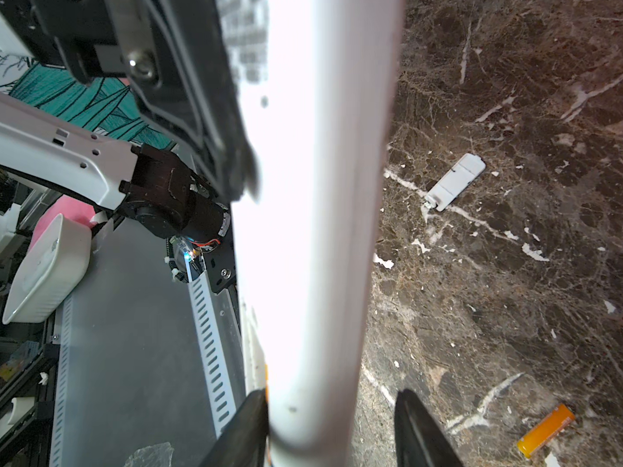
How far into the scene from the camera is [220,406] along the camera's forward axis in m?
0.364

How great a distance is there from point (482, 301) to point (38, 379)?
845 mm

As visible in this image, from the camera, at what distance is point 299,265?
0.170 ft

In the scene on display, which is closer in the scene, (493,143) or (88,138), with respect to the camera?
(493,143)

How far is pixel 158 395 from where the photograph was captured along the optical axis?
0.431 metres

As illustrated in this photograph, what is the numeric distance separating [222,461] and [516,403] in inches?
9.43

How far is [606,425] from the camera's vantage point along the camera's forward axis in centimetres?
18.4

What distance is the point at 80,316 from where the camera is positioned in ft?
2.118

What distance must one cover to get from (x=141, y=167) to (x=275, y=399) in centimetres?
36.7

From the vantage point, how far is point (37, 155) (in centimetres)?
30.6

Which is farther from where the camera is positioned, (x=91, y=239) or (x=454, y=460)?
(x=91, y=239)

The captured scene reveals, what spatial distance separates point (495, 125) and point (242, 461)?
336 mm

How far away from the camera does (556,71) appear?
0.903 ft

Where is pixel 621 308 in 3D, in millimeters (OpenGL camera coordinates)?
(220, -49, -198)

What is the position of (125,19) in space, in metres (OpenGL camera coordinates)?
(-0.053, 0.057, -0.089)

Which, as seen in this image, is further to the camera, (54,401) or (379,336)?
(54,401)

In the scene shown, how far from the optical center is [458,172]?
0.965 ft
